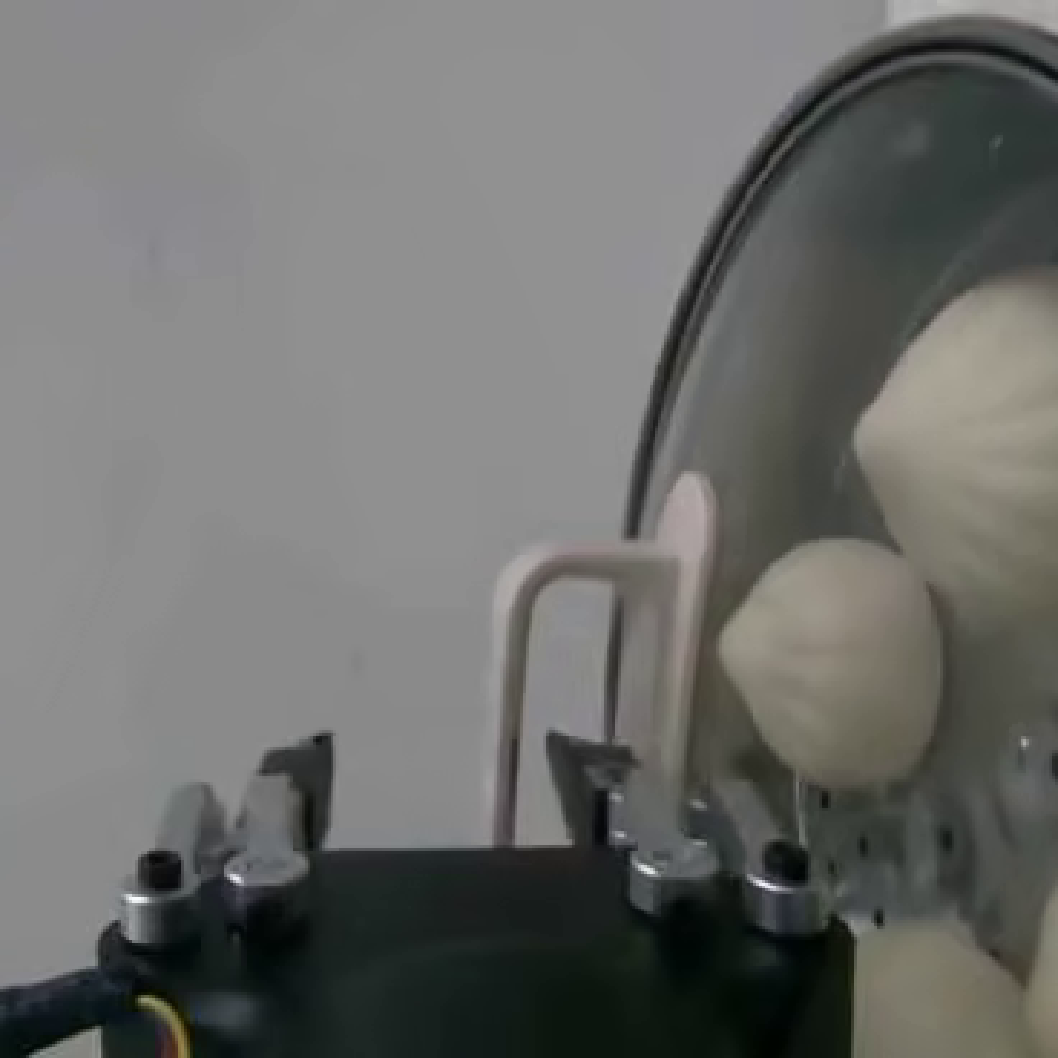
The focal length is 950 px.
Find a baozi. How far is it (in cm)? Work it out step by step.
Position in the image: (829, 639)
Edge pixels: (783, 555), (904, 771)
Size in the image = √((904 − 783)² + (771 − 555)²) = 248 px
Physical size ≈ 7.1 cm
Depth = focal length × physical size / size in the image = 950 × 7.1 / 248 = 27.2 cm
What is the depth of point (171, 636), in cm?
56.4
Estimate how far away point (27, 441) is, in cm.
55.1
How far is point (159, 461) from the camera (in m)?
0.551
